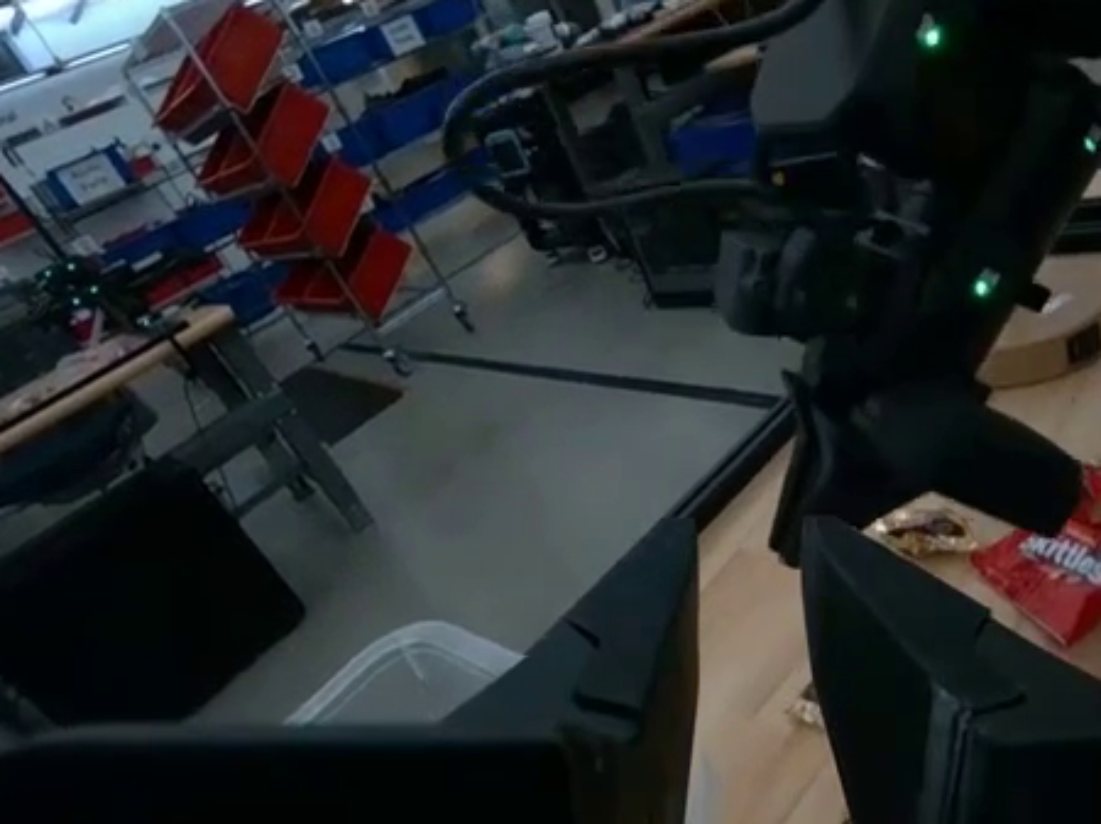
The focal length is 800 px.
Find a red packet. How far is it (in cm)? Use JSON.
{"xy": [1065, 573], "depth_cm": 39.3}
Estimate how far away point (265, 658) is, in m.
2.263
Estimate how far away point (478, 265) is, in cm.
512.1
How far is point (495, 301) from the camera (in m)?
4.395
